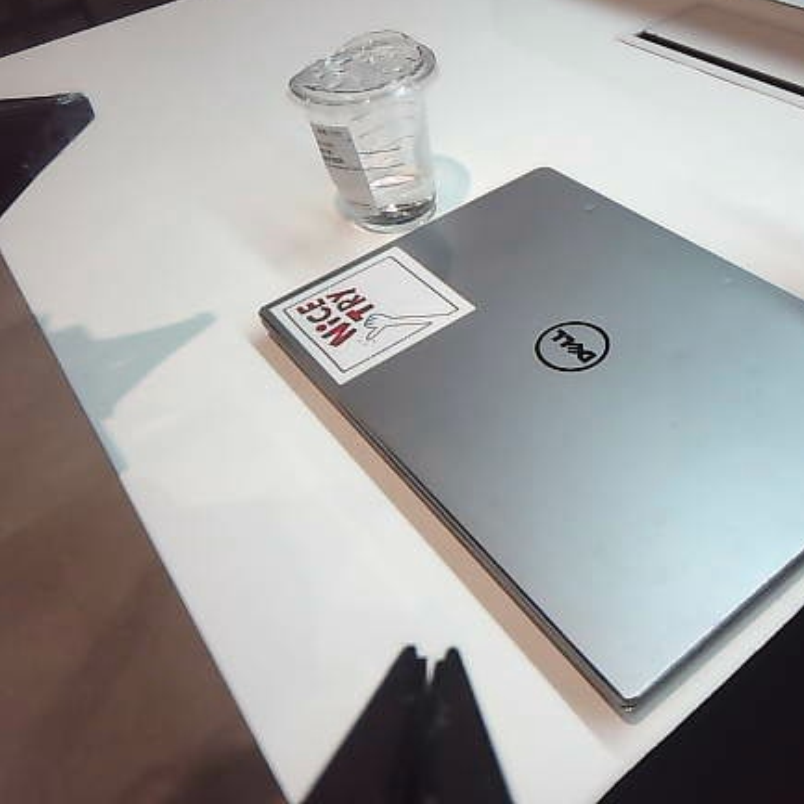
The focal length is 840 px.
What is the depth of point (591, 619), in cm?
34.2
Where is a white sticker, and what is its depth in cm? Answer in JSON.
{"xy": [374, 311], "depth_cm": 50.2}
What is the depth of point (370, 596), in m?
0.38
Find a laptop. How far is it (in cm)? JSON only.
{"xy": [641, 427], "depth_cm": 41.2}
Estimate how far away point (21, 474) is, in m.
1.43
